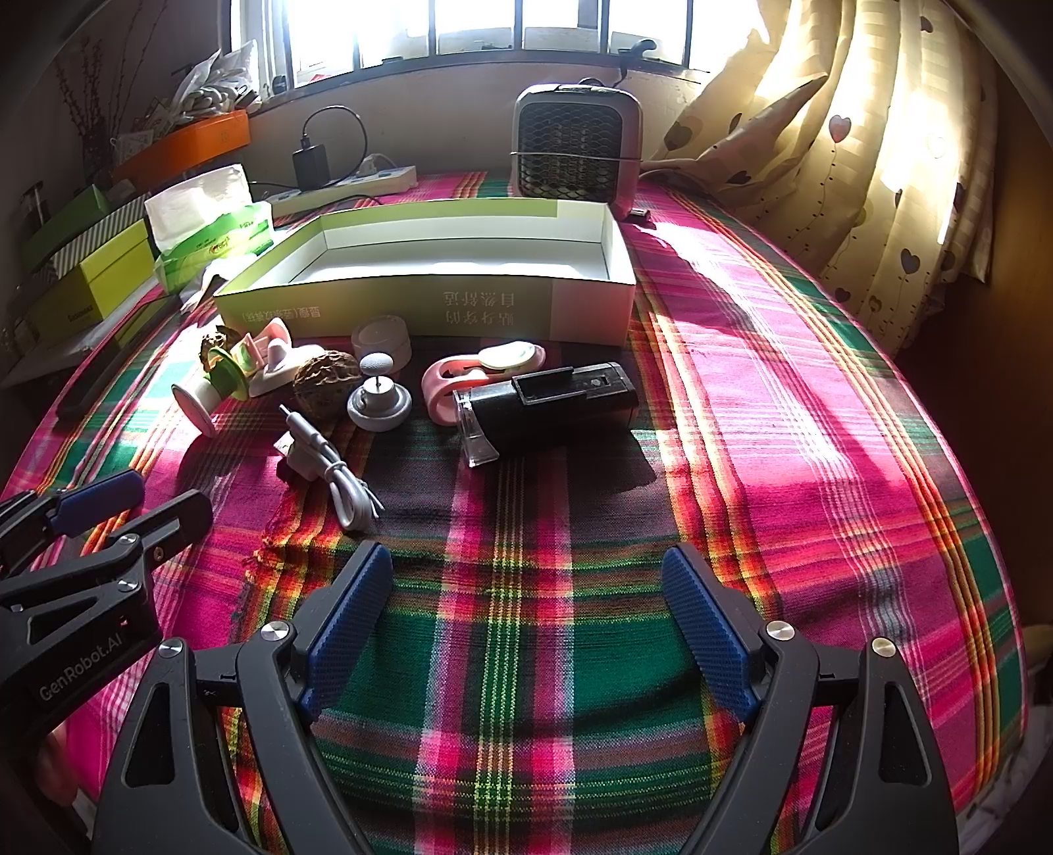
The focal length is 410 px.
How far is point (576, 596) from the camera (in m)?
0.111
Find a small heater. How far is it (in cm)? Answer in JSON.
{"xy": [579, 141], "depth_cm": 27.0}
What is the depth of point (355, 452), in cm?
14.9
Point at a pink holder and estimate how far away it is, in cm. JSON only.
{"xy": [499, 363], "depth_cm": 14.9}
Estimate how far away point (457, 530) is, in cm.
12.8
